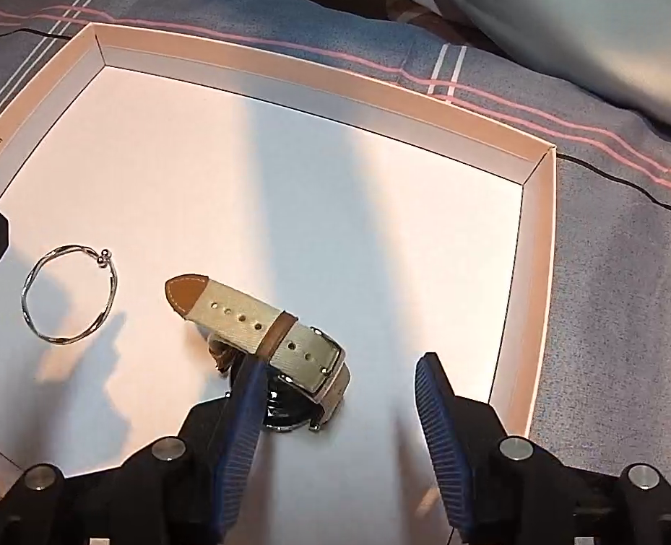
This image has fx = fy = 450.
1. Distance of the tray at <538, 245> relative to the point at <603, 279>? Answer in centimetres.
5.5
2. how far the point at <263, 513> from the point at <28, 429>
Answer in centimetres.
11.2
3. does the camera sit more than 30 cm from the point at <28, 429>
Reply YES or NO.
NO.
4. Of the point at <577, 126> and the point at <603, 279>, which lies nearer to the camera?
point at <603, 279>
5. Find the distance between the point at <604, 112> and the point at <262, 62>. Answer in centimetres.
23.5
